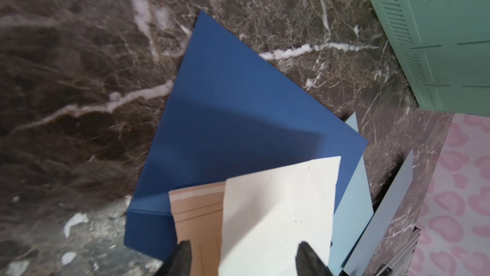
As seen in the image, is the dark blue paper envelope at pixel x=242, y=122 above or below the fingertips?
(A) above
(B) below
(A)
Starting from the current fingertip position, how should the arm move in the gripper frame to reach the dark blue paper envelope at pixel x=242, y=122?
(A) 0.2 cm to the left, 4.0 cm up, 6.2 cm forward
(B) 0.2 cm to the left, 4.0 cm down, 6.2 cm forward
(A)
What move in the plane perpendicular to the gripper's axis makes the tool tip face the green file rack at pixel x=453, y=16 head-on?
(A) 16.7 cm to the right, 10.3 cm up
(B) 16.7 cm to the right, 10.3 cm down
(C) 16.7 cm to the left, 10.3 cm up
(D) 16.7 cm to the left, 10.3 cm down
(A)
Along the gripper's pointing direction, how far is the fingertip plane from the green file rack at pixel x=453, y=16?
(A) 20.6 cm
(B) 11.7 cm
(B)
